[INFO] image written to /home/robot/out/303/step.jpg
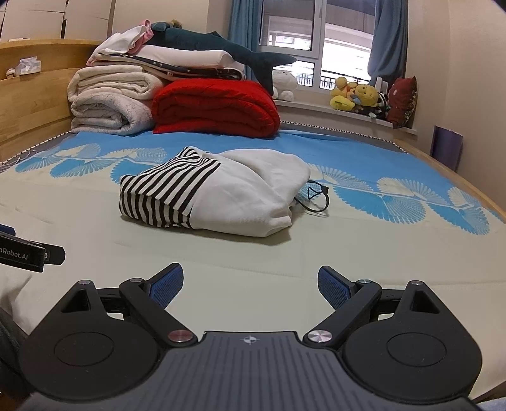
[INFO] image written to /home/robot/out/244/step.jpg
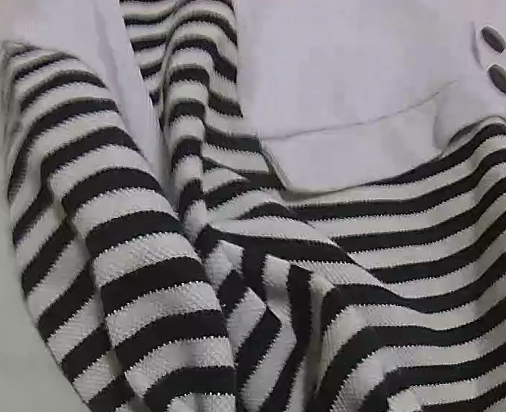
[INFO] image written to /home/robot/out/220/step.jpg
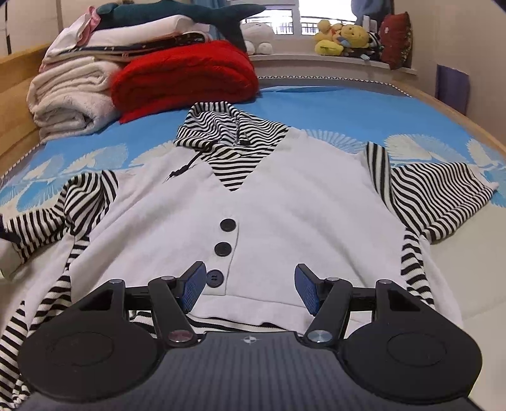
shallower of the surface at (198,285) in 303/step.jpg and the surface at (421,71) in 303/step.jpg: surface at (198,285) in 303/step.jpg
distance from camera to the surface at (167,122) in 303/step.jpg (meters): 1.02
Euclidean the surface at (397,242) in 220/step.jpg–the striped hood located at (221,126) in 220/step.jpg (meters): 0.47
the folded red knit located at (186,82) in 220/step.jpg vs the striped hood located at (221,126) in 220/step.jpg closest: striped hood
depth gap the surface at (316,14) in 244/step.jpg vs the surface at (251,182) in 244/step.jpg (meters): 0.09
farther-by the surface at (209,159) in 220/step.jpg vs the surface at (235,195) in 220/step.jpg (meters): 0.10
